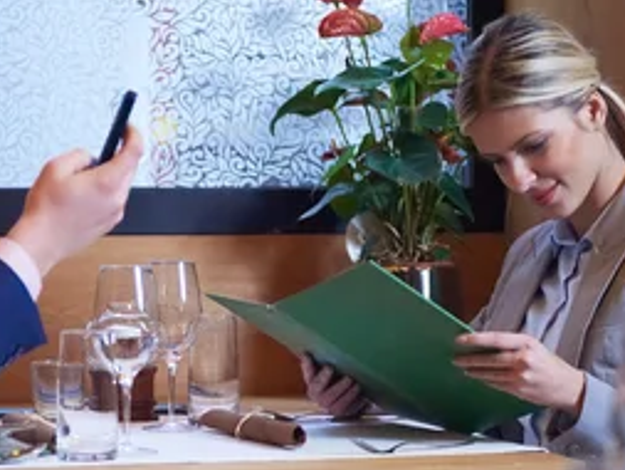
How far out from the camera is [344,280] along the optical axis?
212 cm

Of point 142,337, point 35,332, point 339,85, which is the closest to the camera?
point 35,332

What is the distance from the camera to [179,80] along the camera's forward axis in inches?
128

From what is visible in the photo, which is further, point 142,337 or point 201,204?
point 201,204

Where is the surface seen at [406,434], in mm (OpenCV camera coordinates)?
(123, 263, 2358)

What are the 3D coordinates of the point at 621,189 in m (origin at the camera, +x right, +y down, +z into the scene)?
(0.44, -0.07, 2.57)

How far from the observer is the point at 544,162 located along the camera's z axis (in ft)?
8.45

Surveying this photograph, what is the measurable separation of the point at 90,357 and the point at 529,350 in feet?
1.80

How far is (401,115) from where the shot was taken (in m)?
3.08

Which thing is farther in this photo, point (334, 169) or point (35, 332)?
point (334, 169)

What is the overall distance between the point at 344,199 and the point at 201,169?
32cm

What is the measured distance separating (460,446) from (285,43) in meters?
1.26

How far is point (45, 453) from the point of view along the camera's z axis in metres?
2.14

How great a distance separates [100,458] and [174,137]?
1239mm

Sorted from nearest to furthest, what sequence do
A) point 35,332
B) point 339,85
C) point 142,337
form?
point 35,332, point 142,337, point 339,85

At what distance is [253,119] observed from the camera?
3280 mm

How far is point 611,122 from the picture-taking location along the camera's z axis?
2.63 meters

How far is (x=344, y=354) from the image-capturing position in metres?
2.32

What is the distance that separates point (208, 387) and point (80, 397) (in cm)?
43

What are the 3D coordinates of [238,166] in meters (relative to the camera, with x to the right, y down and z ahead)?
(-0.14, -0.13, 3.27)

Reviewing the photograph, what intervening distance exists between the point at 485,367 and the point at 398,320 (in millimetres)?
127

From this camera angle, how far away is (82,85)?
3.21 metres

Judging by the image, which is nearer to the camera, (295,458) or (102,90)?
(295,458)
